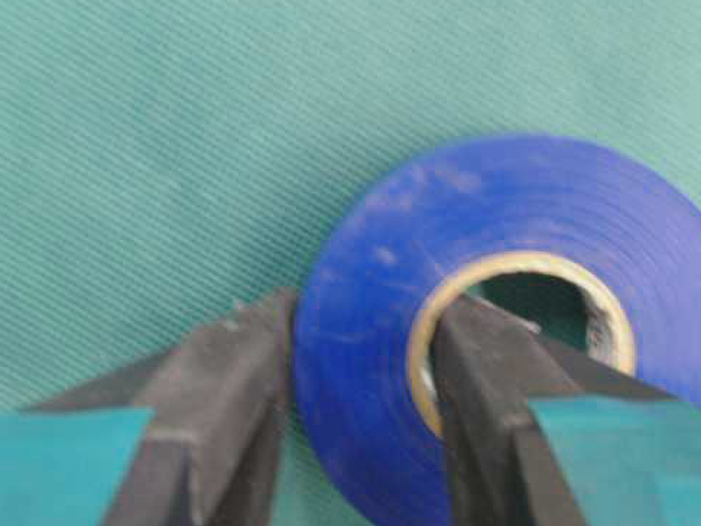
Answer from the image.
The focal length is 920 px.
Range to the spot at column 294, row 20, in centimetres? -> About 17.2 centimetres
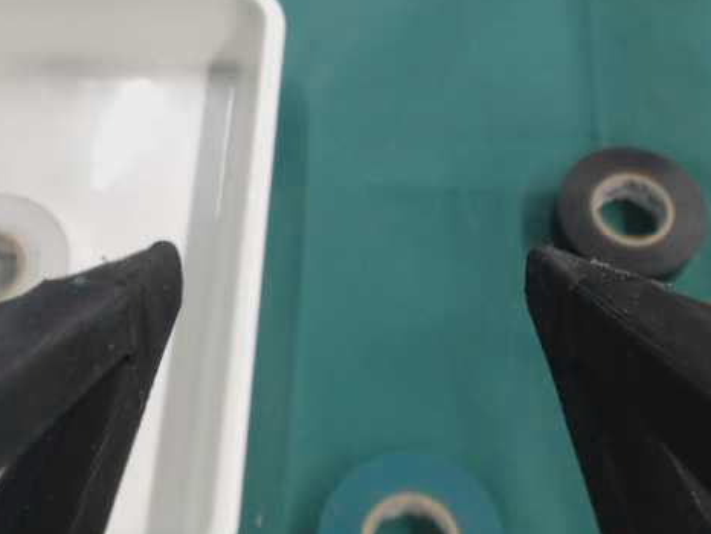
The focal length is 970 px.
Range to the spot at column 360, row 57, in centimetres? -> About 49.2 centimetres
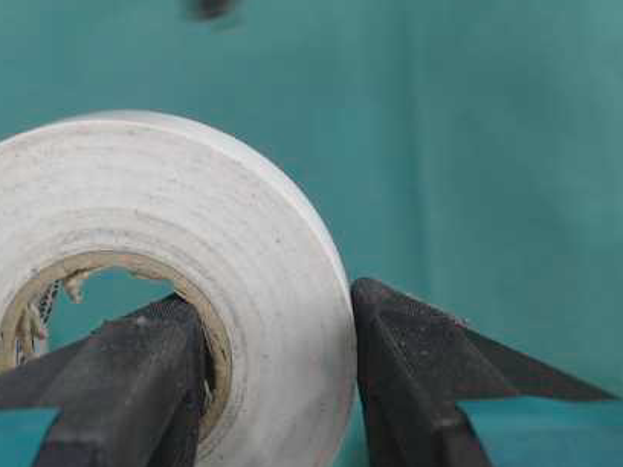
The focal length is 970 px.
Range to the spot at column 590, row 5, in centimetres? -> About 40.3 centimetres
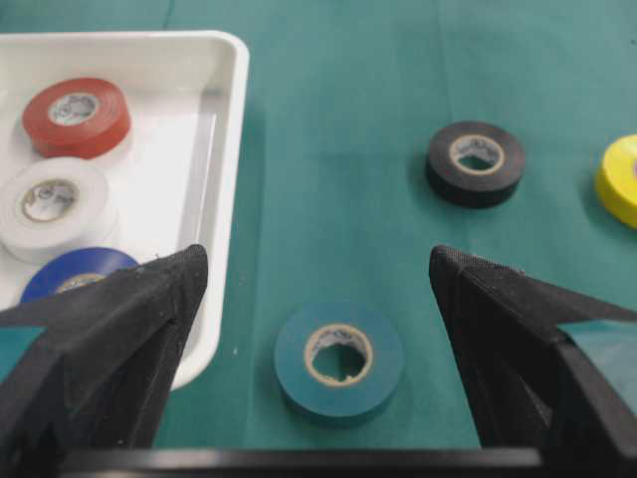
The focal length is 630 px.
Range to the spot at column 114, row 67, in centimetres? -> About 50.5 centimetres
